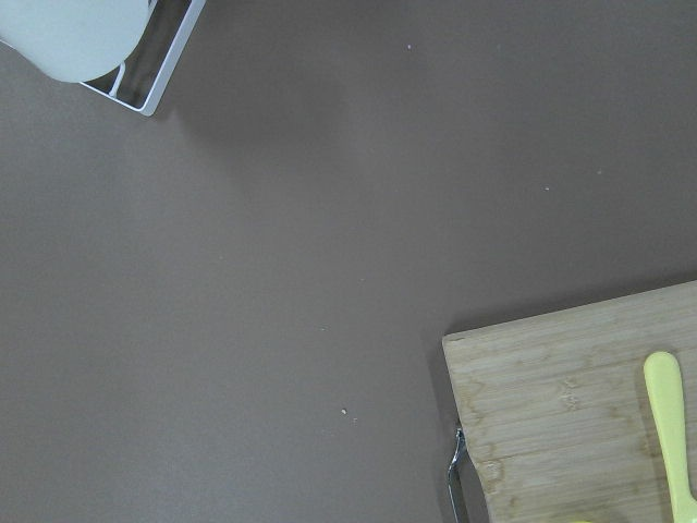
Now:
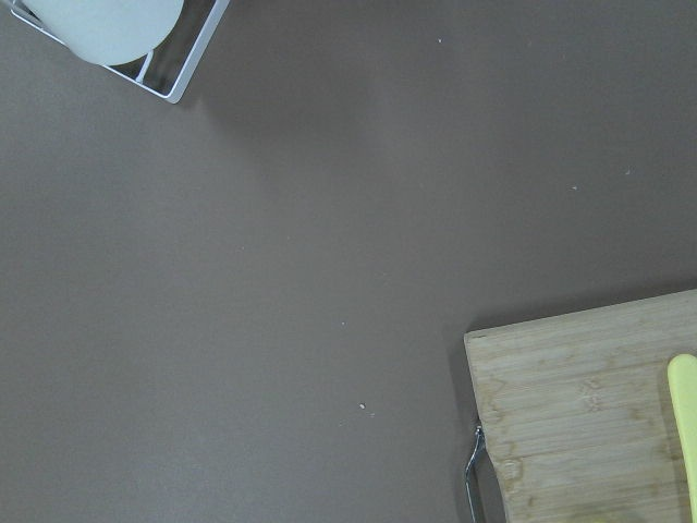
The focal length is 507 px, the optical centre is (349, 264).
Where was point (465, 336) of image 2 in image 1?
[443, 339]
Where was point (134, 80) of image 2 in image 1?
[108, 94]
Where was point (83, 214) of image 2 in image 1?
[62, 228]
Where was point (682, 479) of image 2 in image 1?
[662, 476]
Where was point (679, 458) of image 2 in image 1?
[658, 455]
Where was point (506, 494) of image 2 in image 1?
[488, 495]
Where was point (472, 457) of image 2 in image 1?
[453, 459]
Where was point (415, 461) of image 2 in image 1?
[398, 464]
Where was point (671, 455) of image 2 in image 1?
[650, 453]
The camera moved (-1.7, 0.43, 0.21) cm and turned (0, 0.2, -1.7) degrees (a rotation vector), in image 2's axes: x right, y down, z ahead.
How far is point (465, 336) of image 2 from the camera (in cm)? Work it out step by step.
In image 1: (443, 339)
Lens distortion: small
Without the rotation = (443, 339) rotated by (0, -0.2, 1.7) degrees = (439, 342)
Parallax in x = 439 - 465 = -26 px
Pixels from centre = 439 - 349 = 90 px
Depth = (focal length * move right - pixels from centre * move ahead) / parallax = (507 * (-1.7) - 90 * 0.21) / (-26) = (-861.9 - 18.9) / (-26) = -880.8 / (-26) = 33.9 cm
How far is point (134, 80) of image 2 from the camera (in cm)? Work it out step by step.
In image 1: (108, 94)
Lens distortion: small
Without the rotation = (108, 94) rotated by (0, -0.2, 1.7) degrees = (111, 87)
Parallax in x = 111 - 134 = -23 px
Pixels from centre = 111 - 349 = -238 px
Depth = (focal length * move right - pixels from centre * move ahead) / parallax = (507 * (-1.7) - (-238) * 0.21) / (-23) = (-861.9 - (-49.98)) / (-23) = -811.92 / (-23) = 35.3 cm
